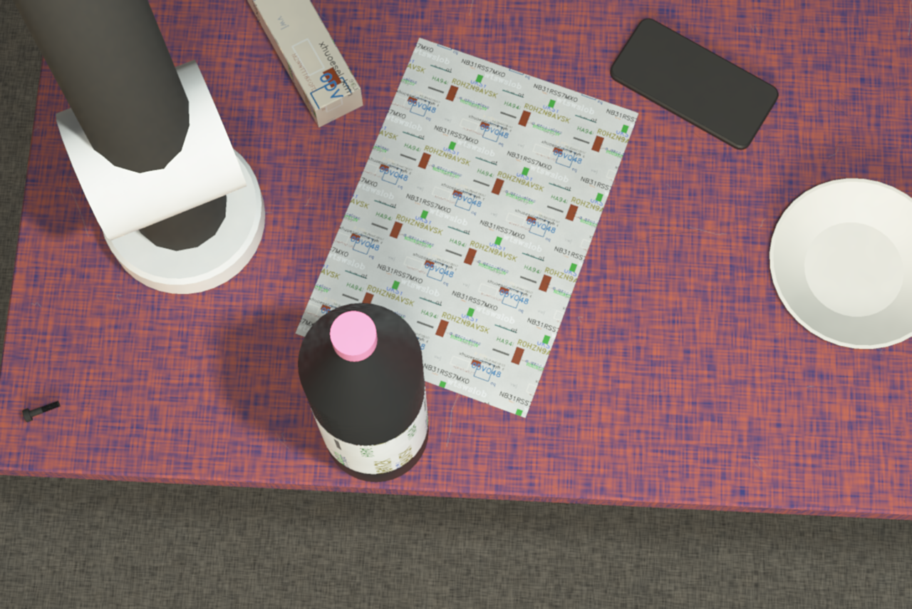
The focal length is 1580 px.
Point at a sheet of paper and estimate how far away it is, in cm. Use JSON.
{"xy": [476, 219], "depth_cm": 138.9}
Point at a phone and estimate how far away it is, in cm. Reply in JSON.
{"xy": [694, 83], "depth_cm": 141.6}
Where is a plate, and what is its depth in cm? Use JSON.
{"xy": [847, 262], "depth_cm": 137.3}
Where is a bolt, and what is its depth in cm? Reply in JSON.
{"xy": [38, 411], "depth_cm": 133.3}
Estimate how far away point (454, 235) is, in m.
1.385
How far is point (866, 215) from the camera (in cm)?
138.2
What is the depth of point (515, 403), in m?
1.343
